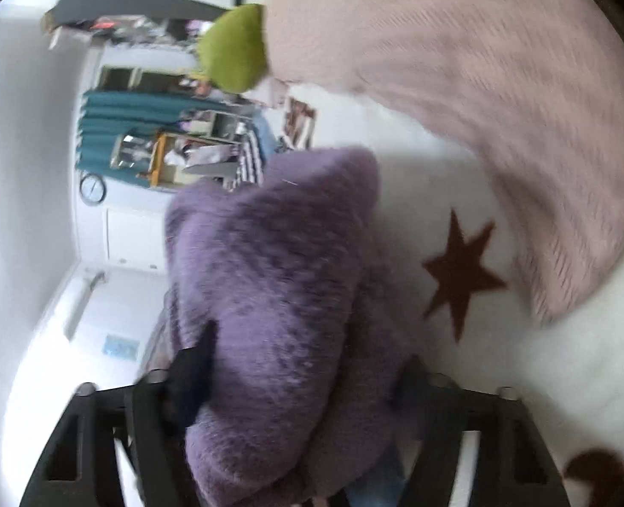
more distant of the point at column 86, row 208 / the point at column 120, row 266: the point at column 120, row 266
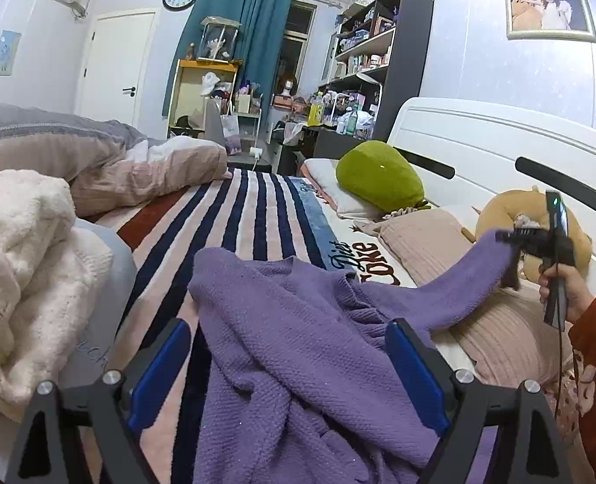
more distant of the point at column 450, row 53 / the point at column 79, row 199: the point at column 450, row 53
